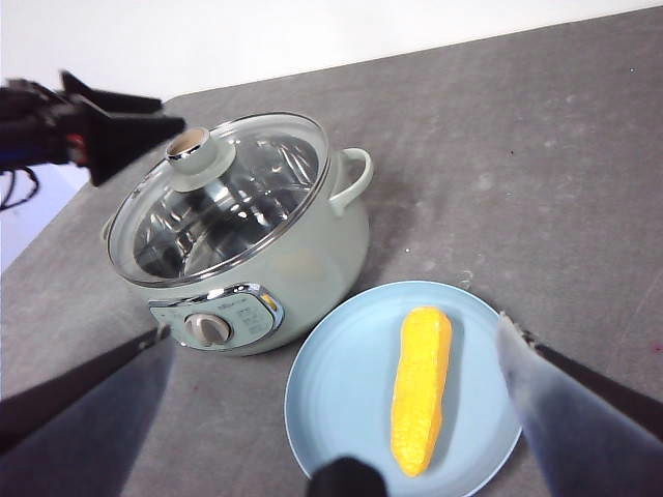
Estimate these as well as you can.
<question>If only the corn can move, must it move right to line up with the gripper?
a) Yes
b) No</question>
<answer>b)</answer>
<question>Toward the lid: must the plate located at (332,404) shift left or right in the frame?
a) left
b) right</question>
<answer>a)</answer>
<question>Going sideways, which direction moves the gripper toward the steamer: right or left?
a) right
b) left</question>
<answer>b)</answer>
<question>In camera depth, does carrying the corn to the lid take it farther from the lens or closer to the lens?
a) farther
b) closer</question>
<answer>a)</answer>
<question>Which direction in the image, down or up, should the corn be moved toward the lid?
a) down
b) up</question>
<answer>b)</answer>
